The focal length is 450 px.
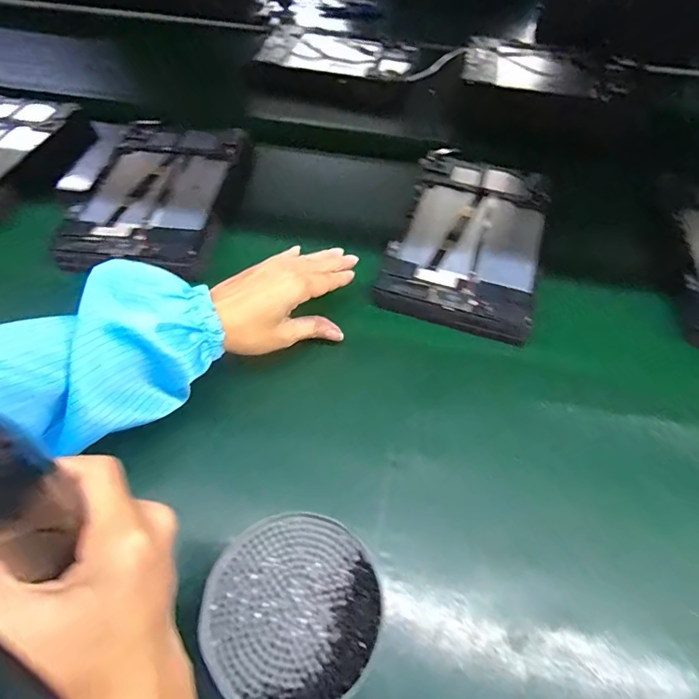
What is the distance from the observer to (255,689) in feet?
0.893

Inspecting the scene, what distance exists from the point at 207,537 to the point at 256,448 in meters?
0.079

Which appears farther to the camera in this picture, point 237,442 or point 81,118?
point 81,118

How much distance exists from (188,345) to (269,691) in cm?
22.4

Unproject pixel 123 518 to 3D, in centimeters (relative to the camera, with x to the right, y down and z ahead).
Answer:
(-9.6, 7.2, 19.4)

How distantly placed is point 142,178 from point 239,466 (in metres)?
0.356

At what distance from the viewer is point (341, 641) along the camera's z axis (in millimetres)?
283

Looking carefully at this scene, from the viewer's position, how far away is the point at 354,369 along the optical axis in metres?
0.418

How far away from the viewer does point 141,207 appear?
489mm

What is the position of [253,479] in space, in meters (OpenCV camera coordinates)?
(-0.082, 0.112, 0.388)

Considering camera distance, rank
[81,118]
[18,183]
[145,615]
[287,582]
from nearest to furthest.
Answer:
[145,615], [287,582], [18,183], [81,118]

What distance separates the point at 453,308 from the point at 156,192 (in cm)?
35.2

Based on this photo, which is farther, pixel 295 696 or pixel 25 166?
pixel 25 166

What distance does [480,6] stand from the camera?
0.988 m

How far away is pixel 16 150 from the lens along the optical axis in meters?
0.544

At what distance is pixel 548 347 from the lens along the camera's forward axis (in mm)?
415

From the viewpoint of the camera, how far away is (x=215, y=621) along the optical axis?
0.291 m

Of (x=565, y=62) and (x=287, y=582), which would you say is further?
(x=565, y=62)

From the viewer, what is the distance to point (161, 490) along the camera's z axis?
1.176 feet

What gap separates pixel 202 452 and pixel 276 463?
6.3 centimetres

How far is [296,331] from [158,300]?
107mm

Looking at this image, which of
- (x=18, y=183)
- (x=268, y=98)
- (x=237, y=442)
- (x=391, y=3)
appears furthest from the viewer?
(x=391, y=3)

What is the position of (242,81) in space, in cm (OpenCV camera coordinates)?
(-16.9, -42.4, 71.0)
